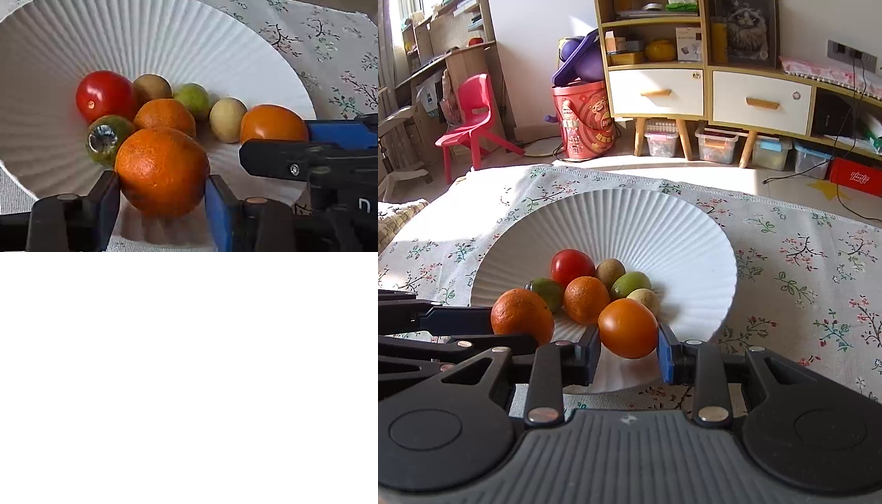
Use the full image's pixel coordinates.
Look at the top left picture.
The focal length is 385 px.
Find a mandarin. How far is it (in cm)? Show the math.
Location: (164, 116)
Edge pixels: (139, 109), (195, 120)
Size in the image = √((195 - 139)² + (120 - 109)²) = 57 px
Actual size ≈ 3.2 cm
Depth = focal length × actual size / size in the image = 385 × 3.2 / 57 = 21.6 cm
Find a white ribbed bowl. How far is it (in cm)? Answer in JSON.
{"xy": [50, 71], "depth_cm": 23.4}
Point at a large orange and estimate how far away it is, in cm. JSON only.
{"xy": [162, 178], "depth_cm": 14.3}
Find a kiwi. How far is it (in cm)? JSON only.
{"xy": [152, 88], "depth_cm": 23.9}
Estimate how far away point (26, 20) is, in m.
0.239
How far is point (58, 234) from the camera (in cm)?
8.2
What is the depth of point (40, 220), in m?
0.087
